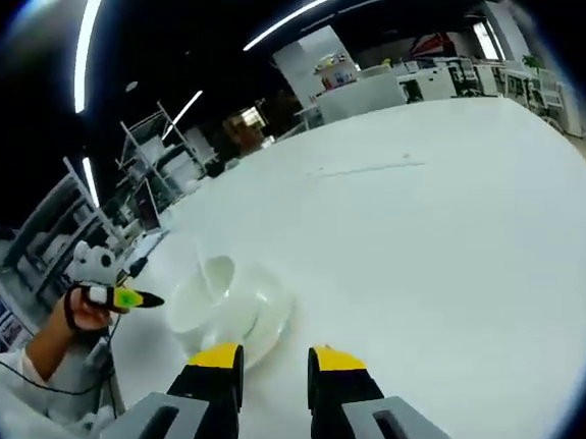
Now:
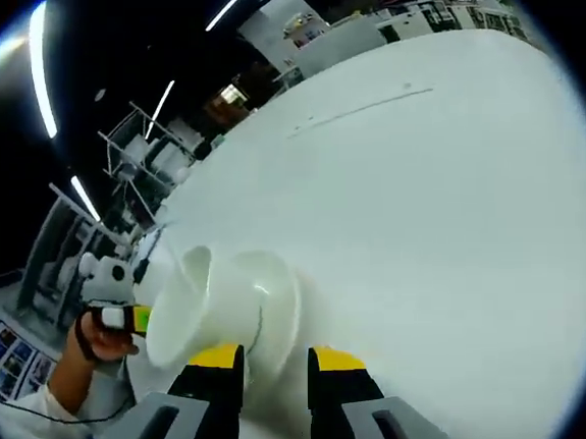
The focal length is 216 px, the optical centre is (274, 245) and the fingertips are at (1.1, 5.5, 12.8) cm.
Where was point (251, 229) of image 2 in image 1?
[255, 252]
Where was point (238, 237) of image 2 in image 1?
[243, 256]
